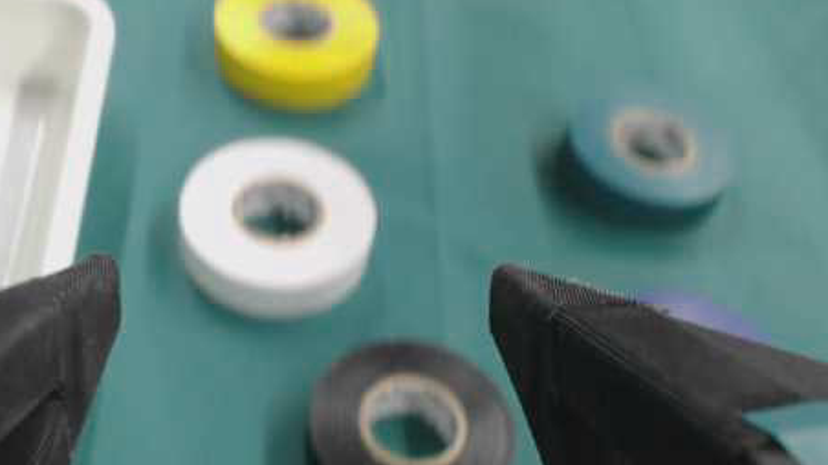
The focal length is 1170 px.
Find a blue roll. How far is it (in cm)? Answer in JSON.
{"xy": [642, 145], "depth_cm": 50.0}
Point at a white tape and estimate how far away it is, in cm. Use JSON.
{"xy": [275, 213], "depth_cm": 46.2}
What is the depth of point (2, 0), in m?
0.481
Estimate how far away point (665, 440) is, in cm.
11.3
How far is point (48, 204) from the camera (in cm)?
43.3
